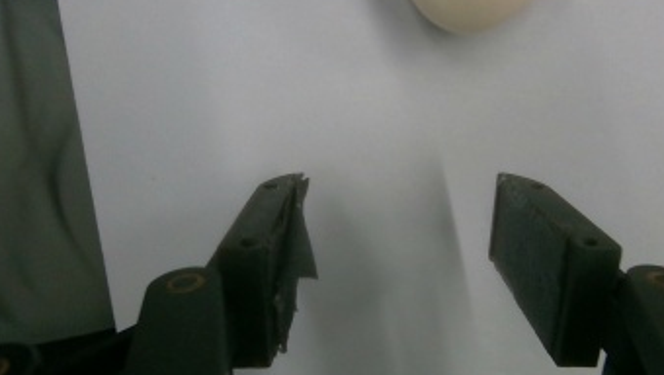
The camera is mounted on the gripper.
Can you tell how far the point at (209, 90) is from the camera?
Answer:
0.15 meters
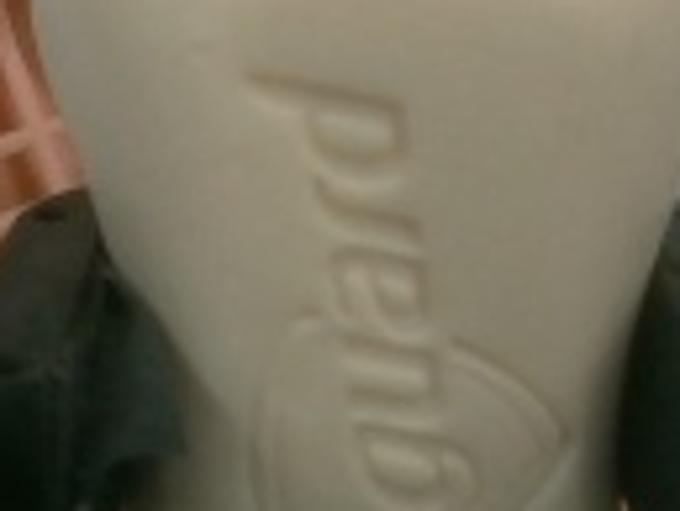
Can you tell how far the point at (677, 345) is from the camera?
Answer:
0.08 meters
